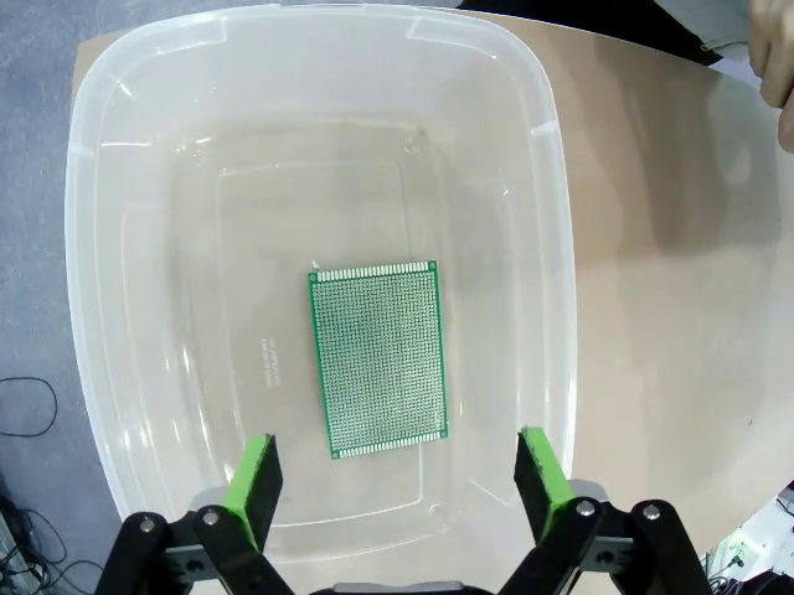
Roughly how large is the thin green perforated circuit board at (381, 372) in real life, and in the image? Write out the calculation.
Physical span ≈ 12.0 cm
Opposite edges: (372, 267), (388, 451)
Apparent span = sqrt((388 - 372)^2 + (451 - 267)^2) = 185 px
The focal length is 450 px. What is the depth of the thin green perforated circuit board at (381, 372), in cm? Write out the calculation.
Depth = focal length * physical span / apparent span = 450 * 12.0 / 185 = 29.2 cm
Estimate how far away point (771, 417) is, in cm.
42.6
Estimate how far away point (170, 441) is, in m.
0.24
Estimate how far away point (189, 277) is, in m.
0.24
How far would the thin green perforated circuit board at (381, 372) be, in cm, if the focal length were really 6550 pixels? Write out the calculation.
Depth = focal length * physical span / apparent span = 6550 * 12.0 / 185 = 424.9 cm
